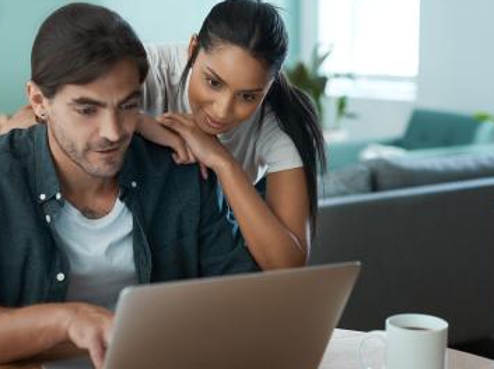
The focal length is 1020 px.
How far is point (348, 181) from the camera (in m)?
3.330
